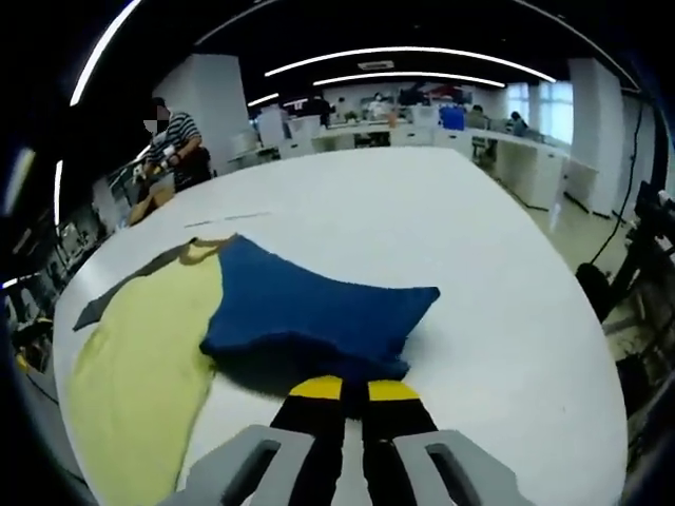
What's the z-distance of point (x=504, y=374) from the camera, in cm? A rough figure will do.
11
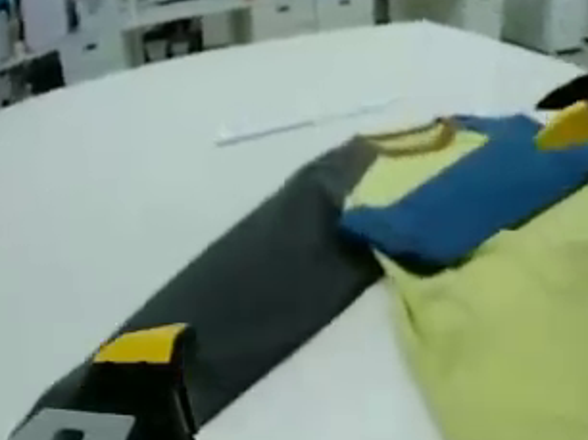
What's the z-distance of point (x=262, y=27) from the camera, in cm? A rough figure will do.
226
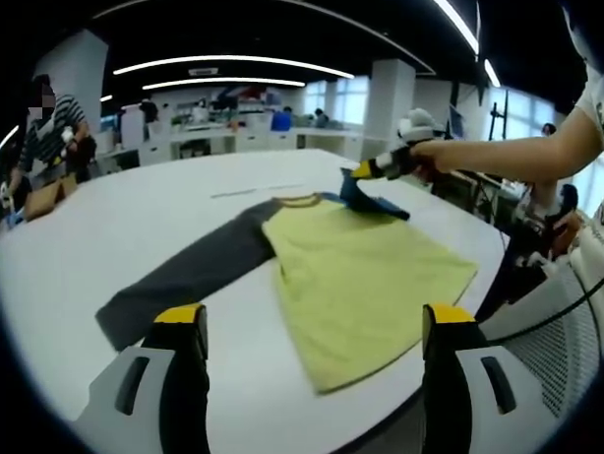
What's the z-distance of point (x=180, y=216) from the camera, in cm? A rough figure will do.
43
